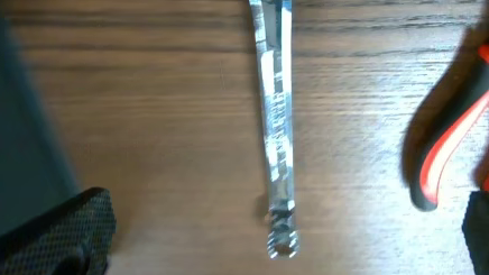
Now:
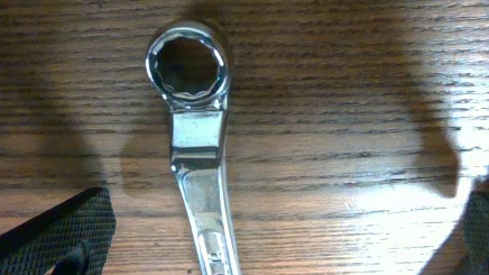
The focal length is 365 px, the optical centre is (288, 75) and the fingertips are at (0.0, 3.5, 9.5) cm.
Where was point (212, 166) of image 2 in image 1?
out of view
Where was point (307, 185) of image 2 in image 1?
[343, 27]
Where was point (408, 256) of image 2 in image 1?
[413, 91]
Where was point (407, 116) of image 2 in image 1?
out of view
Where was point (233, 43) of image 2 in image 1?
out of view
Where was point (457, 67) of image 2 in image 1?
out of view
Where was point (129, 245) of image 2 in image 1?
[201, 77]
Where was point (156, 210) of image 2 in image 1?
[226, 47]
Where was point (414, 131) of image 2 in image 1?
out of view
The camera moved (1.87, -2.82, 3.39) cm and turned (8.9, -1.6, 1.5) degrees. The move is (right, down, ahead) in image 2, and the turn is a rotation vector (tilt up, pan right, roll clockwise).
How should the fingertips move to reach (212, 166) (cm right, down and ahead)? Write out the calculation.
In image 1: out of view, so can't triangulate
Depth ≈ 8.5 cm
Right of the camera = (x - centre x) × depth / focal length = (212 - 288) × 8.5 / 365 = -1.8 cm
Down from the camera = (y - centre y) × depth / focal length = (166 - 75) × 8.5 / 365 = 2.1 cm
Offset = (right, down, depth) - fingertips = (-1.8, 2.1, 8.5) - (0.0, 3.5, 9.5) = (-1.8, -1.4, -1.0) cm
Between the fingers? maybe
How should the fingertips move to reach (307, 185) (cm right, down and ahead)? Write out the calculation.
In image 1: (343, 27)
Lens distortion: small
Corrected for the turn = (343, 27) rotated by (-8.9, 1.6, -1.5) degrees = (352, 82)
Parallax in y = 82 - 185 = -103 px
Pixels from centre = 82 - 75 = 7 px
Depth = (focal length × move down - pixels from centre × move ahead) / parallax = (365 × (-2.82) - 7 × 3.39) / (-103) = (-1029.3 - 23.73) / (-103) = -1053.03 / (-103) = 10.2 cm
Right of the camera = (x - centre x) × depth / focal length = (307 - 288) × 10.2 / 365 = 0.5 cm
Down from the camera = (y - centre y) × depth / focal length = (185 - 75) × 10.2 / 365 = 3.1 cm
Offset = (right, down, depth) - fingertips = (0.5, 3.1, 10.2) - (0.0, 3.5, 9.5) = (0.5, -0.4, 0.7) cm
Between the fingers? maybe
